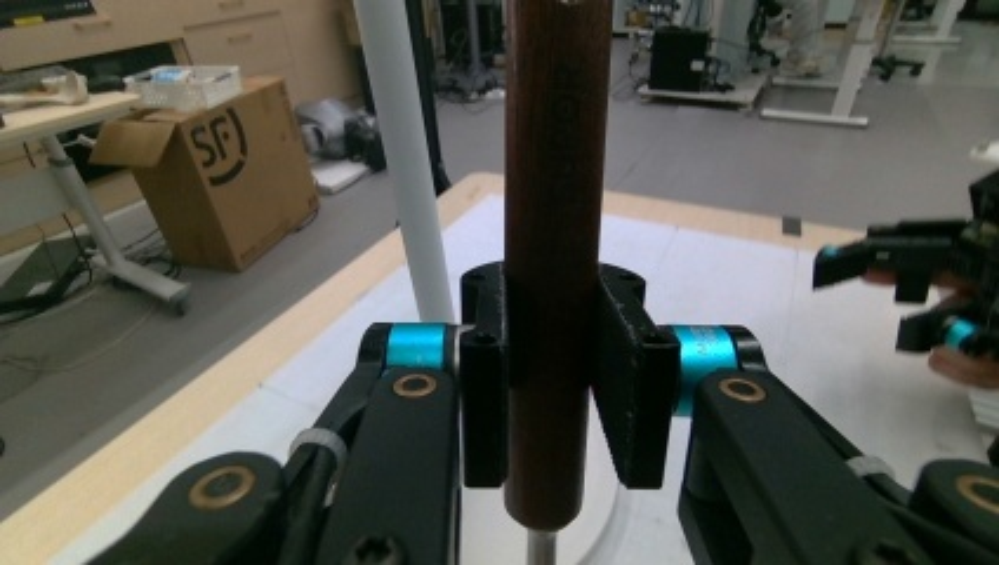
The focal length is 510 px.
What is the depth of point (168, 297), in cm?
154.1
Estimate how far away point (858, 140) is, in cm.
256.9
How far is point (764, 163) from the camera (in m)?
2.357
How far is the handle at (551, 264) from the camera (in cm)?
9.4
